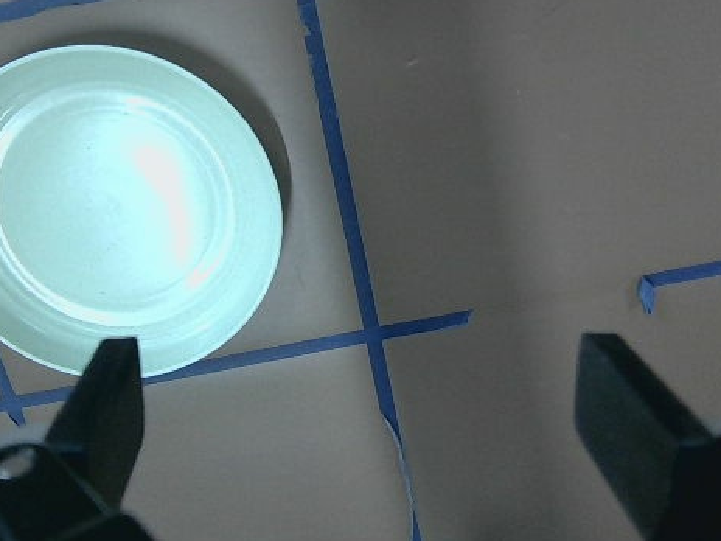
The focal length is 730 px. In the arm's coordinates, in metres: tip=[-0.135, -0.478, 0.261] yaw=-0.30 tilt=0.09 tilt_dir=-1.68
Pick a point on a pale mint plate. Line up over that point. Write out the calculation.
Pale mint plate: pixel (101, 196)
Spot straight below the gripper: (327, 107)
Gap right in the picture ~ -0.130 m
Gap up in the picture ~ -0.047 m
Picture right, in the arm's axes = (cos(yaw), sin(yaw)) = (cos(-0.30), sin(-0.30)) = (0.955, -0.296)
Picture up, in the arm's axes = (-sin(yaw), cos(yaw)) = (0.296, 0.955)
Move = gap right * picture right + gap up * picture up = -0.130 * (0.955, -0.296) + (-0.047) * (0.296, 0.955) = (-0.138, -0.006) m
New position = tip + move = (-0.135, -0.478) + (-0.138, -0.006) = (-0.273, -0.484) m
Distance to move = sqrt((-0.138)**2 + (-0.006)**2) = 0.138 m
Already lined up (within 0.02 m)? 0.138 >= 0.02, so no
